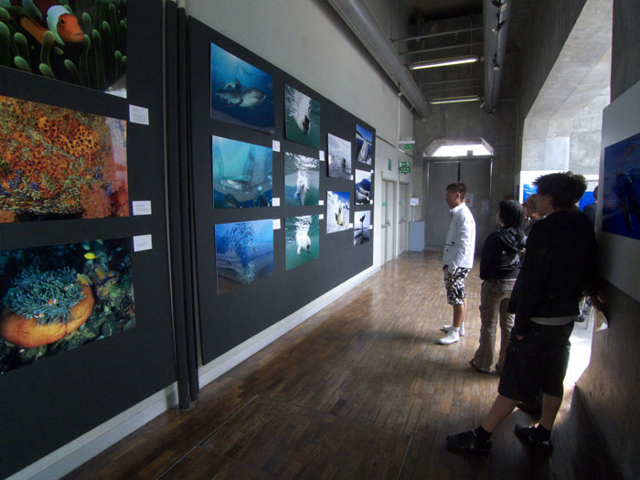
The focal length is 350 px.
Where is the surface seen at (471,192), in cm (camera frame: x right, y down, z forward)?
(518, -163, 1189)

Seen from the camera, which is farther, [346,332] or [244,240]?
[346,332]

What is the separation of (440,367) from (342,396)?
3.70ft

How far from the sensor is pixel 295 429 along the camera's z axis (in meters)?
2.47

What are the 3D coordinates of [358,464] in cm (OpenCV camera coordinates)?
(24, 138, 214)

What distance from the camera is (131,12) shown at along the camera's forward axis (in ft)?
7.31

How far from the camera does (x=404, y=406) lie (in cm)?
277

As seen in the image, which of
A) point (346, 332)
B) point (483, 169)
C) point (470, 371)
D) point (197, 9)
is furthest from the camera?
point (483, 169)

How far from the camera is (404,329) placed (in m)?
4.45

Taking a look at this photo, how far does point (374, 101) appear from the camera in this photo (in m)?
7.46

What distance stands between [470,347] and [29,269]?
394cm

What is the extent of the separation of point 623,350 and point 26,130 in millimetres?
3471

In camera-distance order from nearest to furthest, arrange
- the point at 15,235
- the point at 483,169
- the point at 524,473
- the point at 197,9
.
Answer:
the point at 15,235
the point at 524,473
the point at 197,9
the point at 483,169

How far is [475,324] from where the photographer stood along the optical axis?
4.65m

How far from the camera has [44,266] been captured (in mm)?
1857

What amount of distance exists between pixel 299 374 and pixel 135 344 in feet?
4.95

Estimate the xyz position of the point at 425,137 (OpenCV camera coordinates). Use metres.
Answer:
(3.68, -3.57, 12.11)

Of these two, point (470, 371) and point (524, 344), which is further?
point (470, 371)

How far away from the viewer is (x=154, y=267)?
97.8 inches

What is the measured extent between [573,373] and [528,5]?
7.62m

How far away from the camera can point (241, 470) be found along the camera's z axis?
2092mm

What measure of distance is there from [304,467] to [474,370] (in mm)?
2001

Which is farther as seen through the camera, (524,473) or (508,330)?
(508,330)
